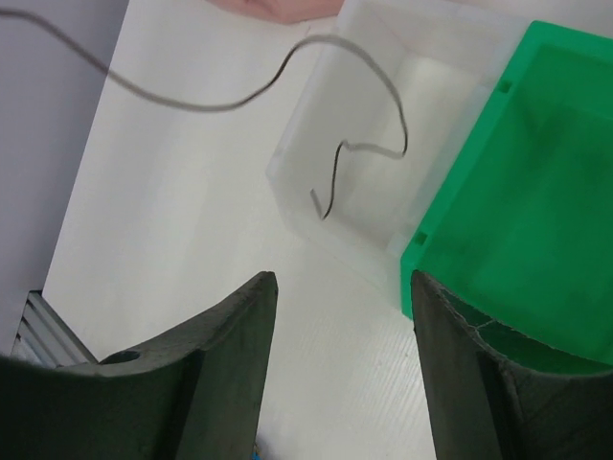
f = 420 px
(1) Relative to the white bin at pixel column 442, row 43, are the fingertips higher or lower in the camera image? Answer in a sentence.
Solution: The fingertips are lower in the camera image.
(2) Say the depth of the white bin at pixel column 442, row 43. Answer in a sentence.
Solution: From where the picture was taken, the white bin is about 0.271 m away.
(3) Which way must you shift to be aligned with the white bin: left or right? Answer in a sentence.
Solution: Compared with the jaws, the white bin is off to the right.
